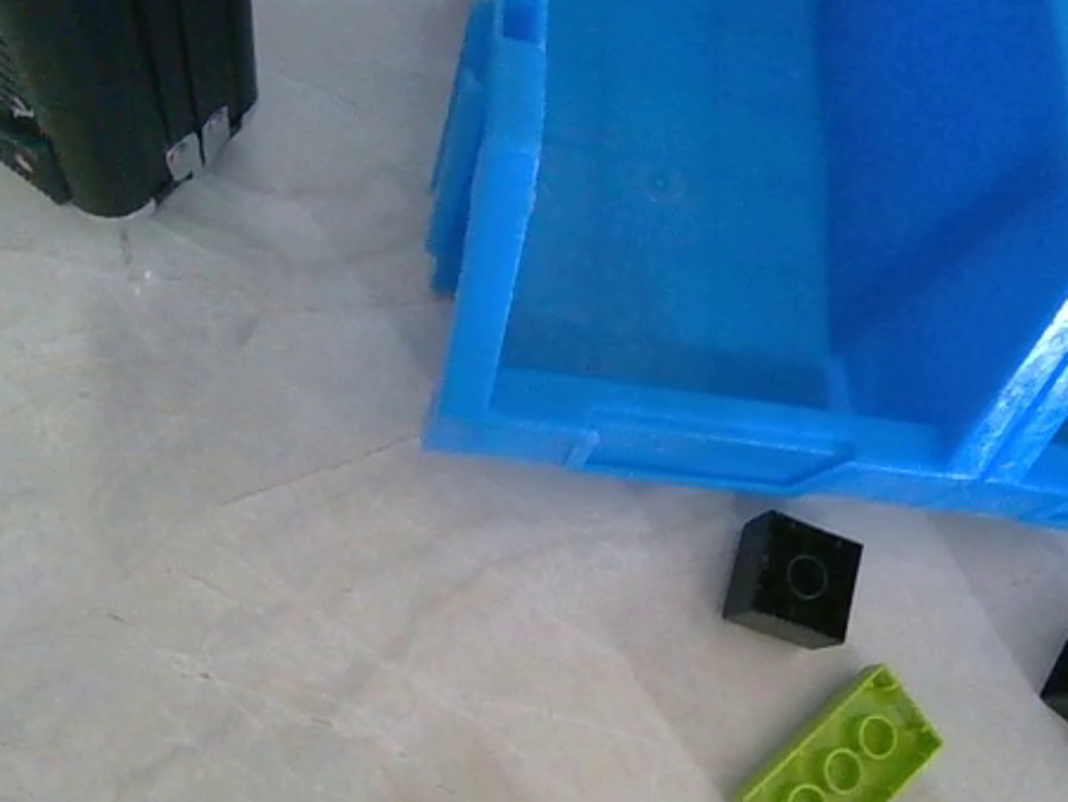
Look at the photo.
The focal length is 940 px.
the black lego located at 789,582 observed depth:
0.274 m.
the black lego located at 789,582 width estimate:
0.036 m.
